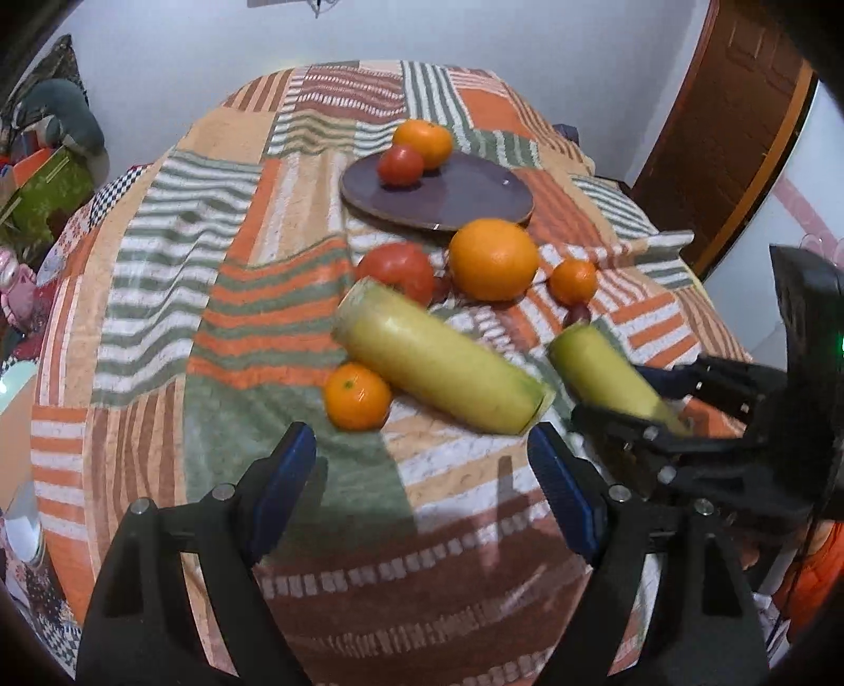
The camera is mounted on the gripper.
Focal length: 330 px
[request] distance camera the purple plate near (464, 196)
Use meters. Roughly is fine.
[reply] 0.30 m
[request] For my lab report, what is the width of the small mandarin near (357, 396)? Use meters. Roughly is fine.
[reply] 0.03 m
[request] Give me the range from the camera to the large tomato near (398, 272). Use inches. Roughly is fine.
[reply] 7 in
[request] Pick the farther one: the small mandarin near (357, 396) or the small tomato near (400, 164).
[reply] The small tomato
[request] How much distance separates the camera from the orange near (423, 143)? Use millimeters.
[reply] 290 mm
